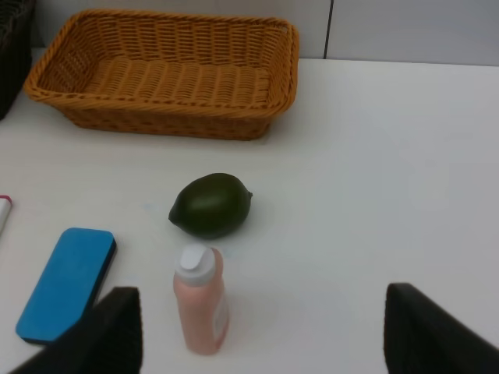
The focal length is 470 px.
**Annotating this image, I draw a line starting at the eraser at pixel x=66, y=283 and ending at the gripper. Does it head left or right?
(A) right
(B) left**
A

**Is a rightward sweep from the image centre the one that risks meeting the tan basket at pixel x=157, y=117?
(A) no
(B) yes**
A

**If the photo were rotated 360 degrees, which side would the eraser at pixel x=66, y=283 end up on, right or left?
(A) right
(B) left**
B

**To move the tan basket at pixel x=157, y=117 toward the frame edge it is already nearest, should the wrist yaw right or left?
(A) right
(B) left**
A

